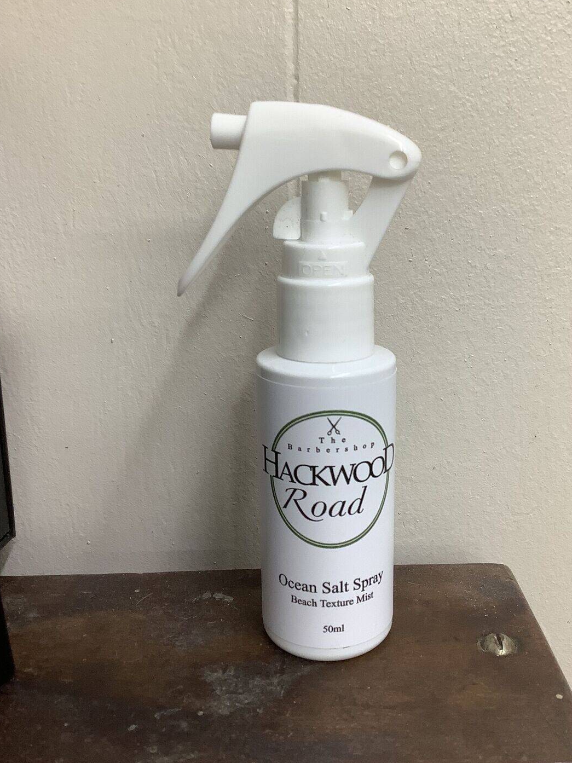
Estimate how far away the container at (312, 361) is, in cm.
19.8
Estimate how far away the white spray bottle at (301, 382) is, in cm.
19.8
